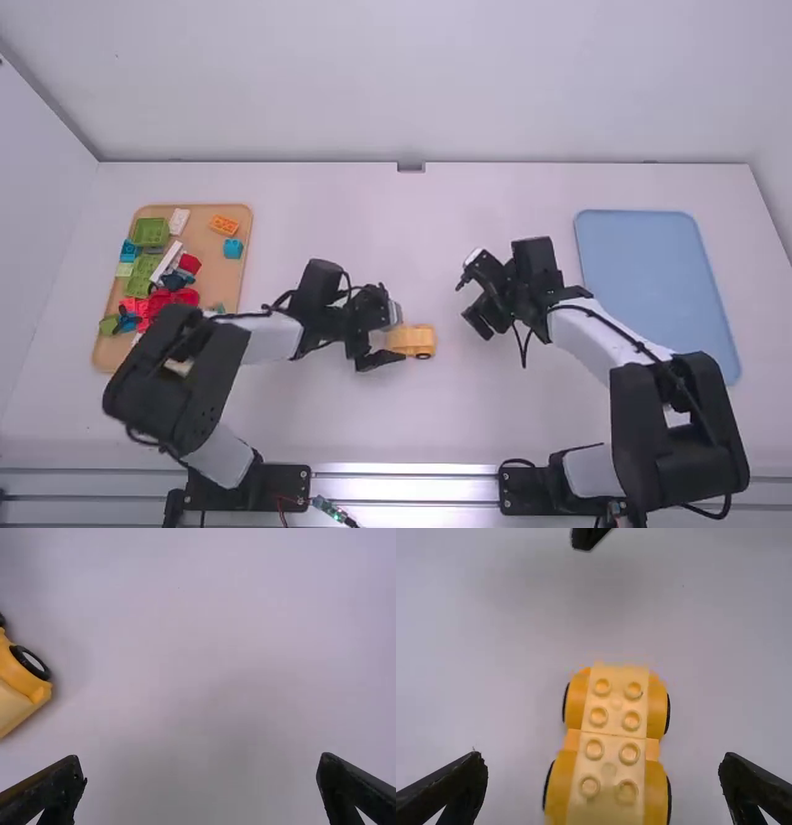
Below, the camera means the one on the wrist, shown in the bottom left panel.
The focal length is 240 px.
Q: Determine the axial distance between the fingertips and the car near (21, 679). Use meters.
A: The car near (21, 679) is 0.049 meters ahead.
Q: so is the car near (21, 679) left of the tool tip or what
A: Yep.
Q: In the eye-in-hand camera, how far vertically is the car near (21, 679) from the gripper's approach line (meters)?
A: Looks like 0.015 meters up.
